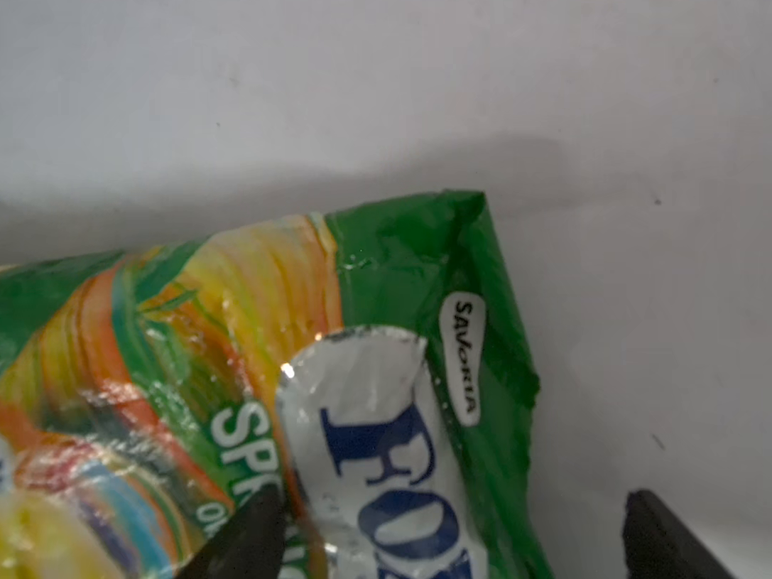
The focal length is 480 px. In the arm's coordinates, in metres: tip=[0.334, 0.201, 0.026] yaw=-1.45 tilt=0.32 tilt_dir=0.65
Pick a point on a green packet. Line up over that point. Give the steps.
Green packet: pixel (86, 400)
Going straight down, the gripper lands at: (454, 522)
Error right in the picture ≈ -0.061 m
Error up in the picture ≈ 0.029 m
Picture right, in the arm's axes = (cos(yaw), sin(yaw)) = (cos(-1.45), sin(-1.45)) = (0.121, -0.993)
Picture up, in the arm's axes = (-sin(yaw), cos(yaw)) = (0.993, 0.121)
Move = error right × picture right + error up × picture up = -0.061 × (0.121, -0.993) + 0.029 × (0.993, 0.121) = (0.021, 0.064) m
Target = tip + move = (0.334, 0.201) + (0.021, 0.064) = (0.355, 0.265) m
Length of the move = √(0.021² + 0.064²) = 0.067 m
Lined up already (within 0.02 m)? 0.067 ≥ 0.02, so no
